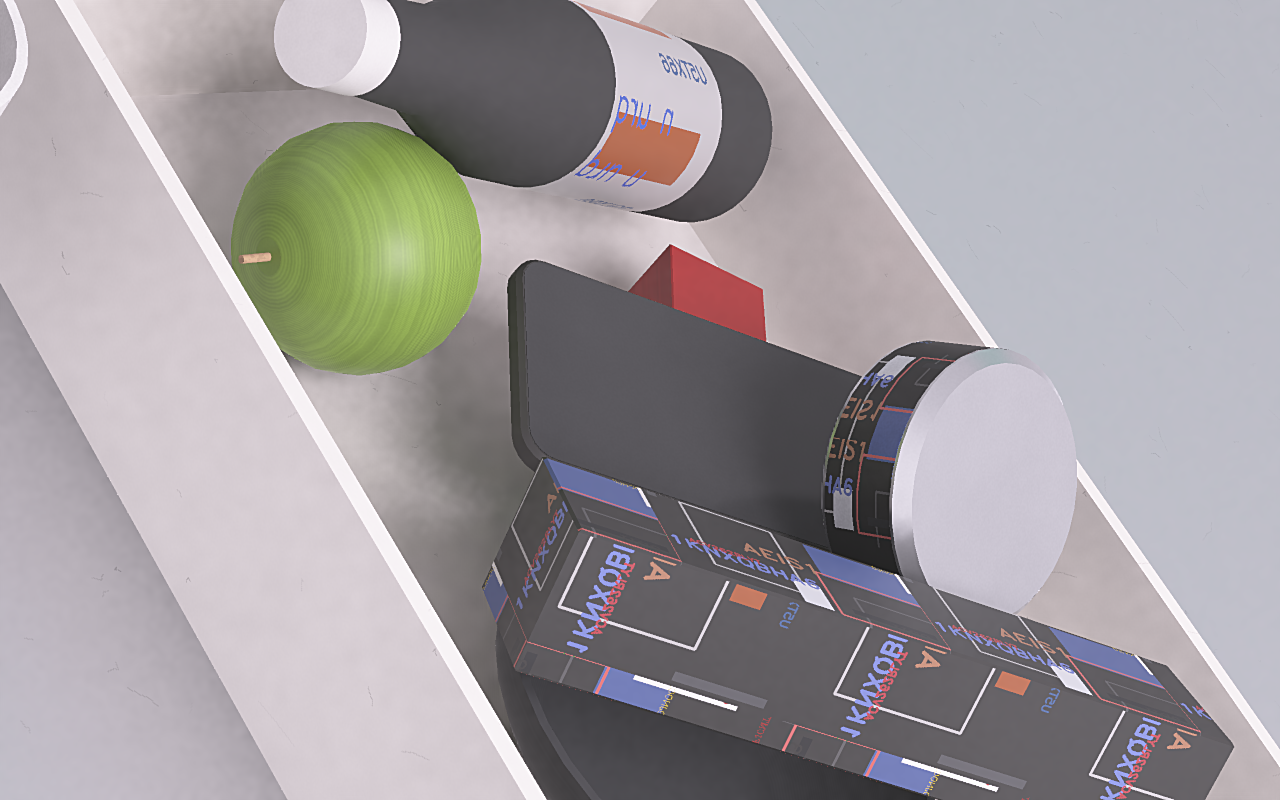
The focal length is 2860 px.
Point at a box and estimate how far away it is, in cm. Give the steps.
Position in the image: (831, 655)
Edges: (498, 552), (1208, 791)
Apparent size = sqrt((1208 - 498)^2 + (791 - 552)^2) = 749 px
Physical size: about 21.2 cm
Distance from the camera = focal length * physical size / apparent size = 2860 * 21.2 / 749 = 81.0 cm
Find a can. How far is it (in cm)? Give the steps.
Position in the image: (953, 472)
Edges: (917, 580), (995, 348)
Apparent size = sqrt((995 - 917)^2 + (580 - 348)^2) = 245 px
Physical size: about 7.3 cm
Distance from the camera = focal length * physical size / apparent size = 2860 * 7.3 / 245 = 85.2 cm
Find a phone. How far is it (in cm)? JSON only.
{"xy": [669, 401], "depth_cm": 85.9}
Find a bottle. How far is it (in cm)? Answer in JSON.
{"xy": [546, 97], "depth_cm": 83.5}
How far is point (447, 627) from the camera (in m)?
0.820
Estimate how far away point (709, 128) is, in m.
0.922
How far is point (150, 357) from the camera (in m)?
0.767
